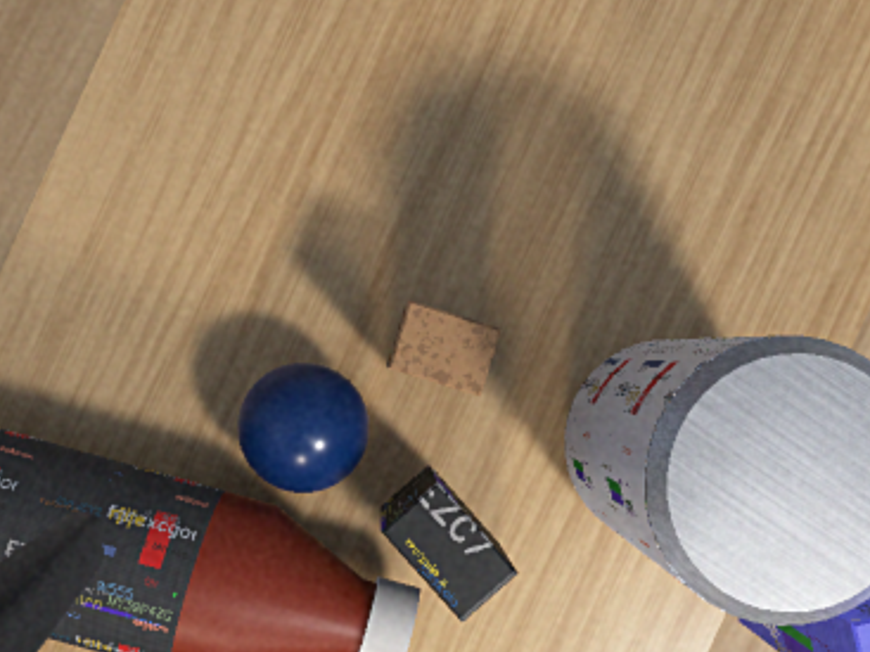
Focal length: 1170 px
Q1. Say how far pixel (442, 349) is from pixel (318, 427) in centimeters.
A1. 4.4

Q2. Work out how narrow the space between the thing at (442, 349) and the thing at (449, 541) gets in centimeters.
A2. 2.6

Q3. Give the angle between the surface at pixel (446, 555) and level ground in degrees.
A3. 0

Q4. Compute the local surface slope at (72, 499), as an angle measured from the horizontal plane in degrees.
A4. 40

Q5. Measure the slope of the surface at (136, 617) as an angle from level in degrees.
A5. 19

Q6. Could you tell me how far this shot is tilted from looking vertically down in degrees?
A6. 3

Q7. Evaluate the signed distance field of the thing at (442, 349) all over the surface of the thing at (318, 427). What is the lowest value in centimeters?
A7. 1.2

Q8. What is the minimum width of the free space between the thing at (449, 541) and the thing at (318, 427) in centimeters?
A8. 1.6

